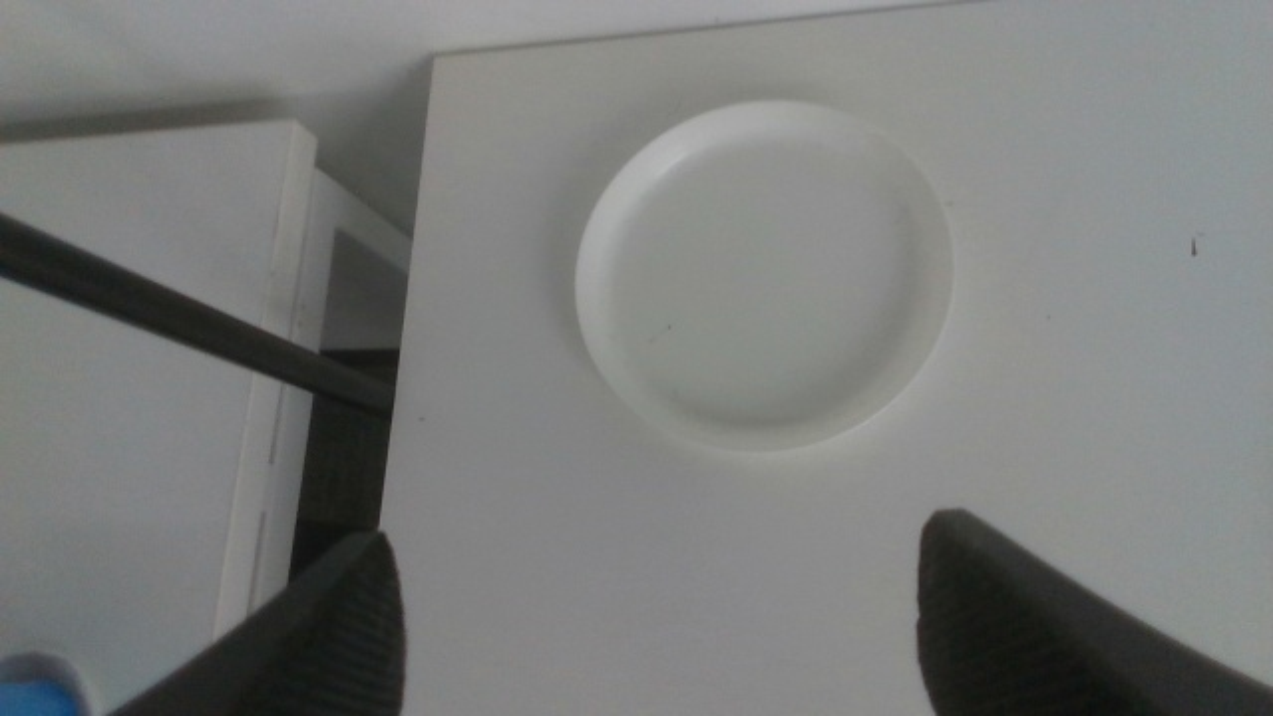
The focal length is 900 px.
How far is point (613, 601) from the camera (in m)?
0.435
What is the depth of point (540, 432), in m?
0.468
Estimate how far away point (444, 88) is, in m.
0.544
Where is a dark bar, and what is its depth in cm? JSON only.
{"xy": [181, 321], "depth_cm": 34.5}
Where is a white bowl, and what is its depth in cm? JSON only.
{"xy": [766, 273], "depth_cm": 46.0}
